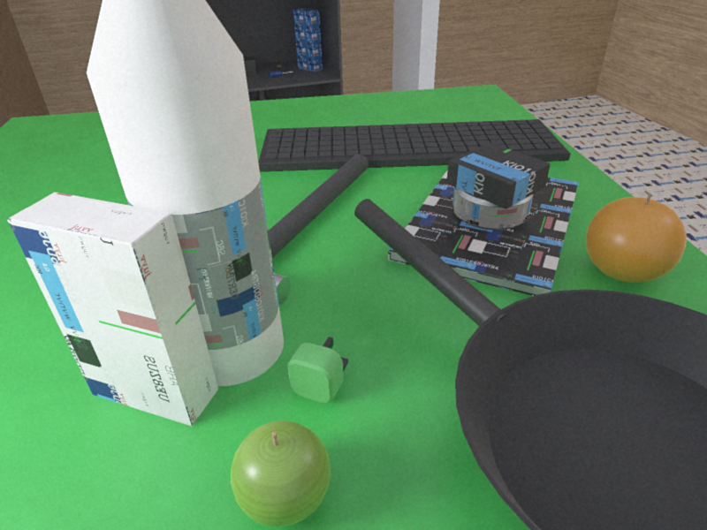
camera to the keyboard at (402, 144) distance pls
=> 74 centimetres.
In terms of depth, which comes first from the camera: the spot at pixel (44, 266) or the spot at pixel (564, 315)?
=> The spot at pixel (44, 266).
Give the depth of the spot at pixel (330, 161) relative to the camera.
=> 71 centimetres.
Depth reading at the box at (121, 301)?
=> 31 centimetres.
What depth does the camera see the charger at (316, 371) at?
=> 36 centimetres.
what depth is the spot at pixel (79, 346) at
=> 36 centimetres.
I want to know how far the spot at pixel (551, 364) is from the camera.
=> 41 centimetres.
Tell me how far into the scene the spot at pixel (414, 29) sits, measured from the camera.
=> 161 centimetres.
